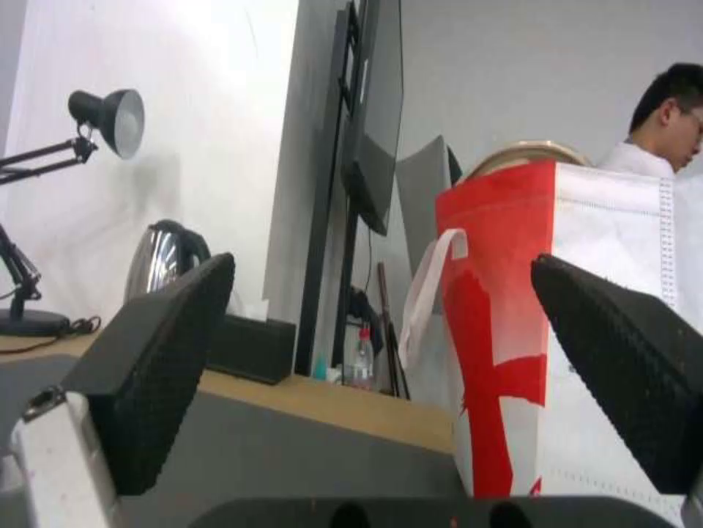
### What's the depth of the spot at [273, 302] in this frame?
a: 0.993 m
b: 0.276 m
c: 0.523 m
a

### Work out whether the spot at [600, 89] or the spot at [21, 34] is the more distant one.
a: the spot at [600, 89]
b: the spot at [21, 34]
a

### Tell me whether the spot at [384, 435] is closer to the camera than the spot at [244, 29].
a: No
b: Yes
b

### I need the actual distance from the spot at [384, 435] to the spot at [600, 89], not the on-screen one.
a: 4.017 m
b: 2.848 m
b

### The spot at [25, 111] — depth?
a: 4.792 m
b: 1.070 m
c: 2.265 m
b

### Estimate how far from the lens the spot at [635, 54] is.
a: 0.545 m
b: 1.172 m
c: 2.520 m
c

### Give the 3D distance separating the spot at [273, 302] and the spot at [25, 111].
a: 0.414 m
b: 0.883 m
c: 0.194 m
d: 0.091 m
b

